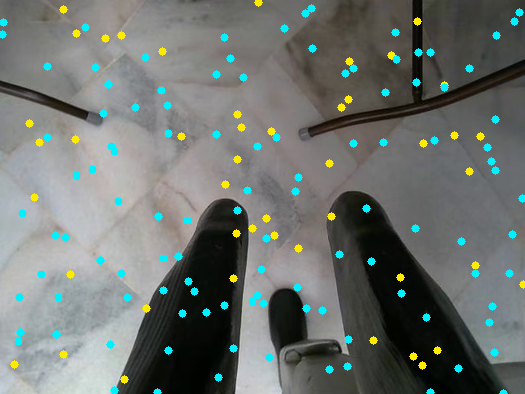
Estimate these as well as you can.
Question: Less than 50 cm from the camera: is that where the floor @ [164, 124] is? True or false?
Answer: False.

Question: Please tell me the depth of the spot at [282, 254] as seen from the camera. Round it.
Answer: About 67 cm.

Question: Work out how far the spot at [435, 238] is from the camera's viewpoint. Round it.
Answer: About 68 cm.

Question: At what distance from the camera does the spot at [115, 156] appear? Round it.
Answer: About 69 cm.

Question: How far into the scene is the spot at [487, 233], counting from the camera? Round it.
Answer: About 69 cm.

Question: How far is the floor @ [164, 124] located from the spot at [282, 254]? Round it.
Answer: About 37 cm.

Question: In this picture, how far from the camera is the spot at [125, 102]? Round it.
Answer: About 72 cm.

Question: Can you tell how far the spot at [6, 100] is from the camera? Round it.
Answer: About 71 cm.

